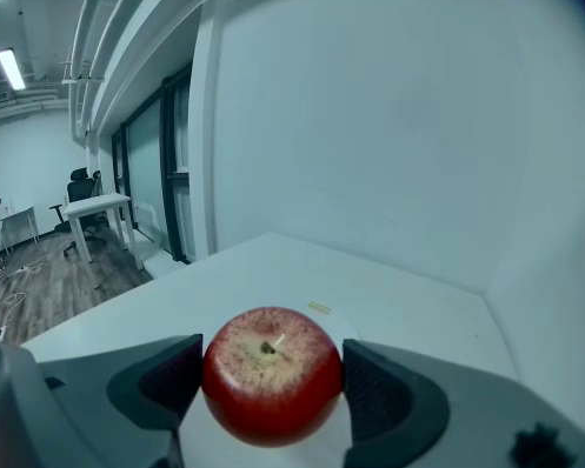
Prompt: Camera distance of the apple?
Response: Roughly 5 cm

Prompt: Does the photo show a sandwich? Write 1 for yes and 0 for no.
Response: 0

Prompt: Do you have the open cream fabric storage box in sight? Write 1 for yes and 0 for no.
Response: 0

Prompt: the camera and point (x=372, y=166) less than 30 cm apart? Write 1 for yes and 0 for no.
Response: 0

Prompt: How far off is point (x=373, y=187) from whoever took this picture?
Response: Roughly 40 cm

